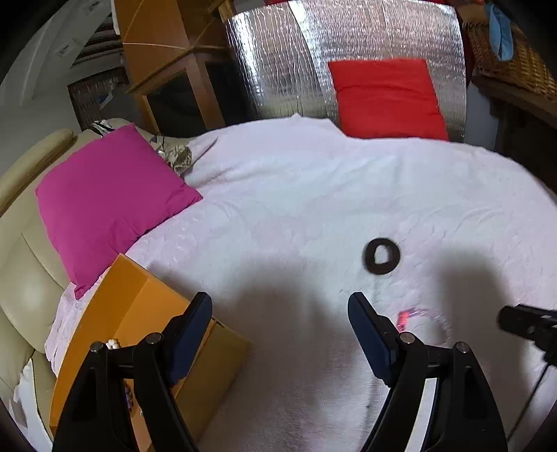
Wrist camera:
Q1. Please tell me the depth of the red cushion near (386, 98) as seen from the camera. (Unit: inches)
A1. It's roughly 21.3 in from the lens.

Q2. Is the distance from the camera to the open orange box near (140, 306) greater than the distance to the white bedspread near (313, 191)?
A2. Nope.

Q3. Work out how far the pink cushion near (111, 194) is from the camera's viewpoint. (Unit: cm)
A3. 35.6 cm from the camera.

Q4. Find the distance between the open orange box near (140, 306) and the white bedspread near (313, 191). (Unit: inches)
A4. My estimate is 12.9 in.

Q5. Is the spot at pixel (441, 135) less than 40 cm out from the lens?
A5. Nope.

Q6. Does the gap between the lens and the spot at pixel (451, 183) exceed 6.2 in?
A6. Yep.

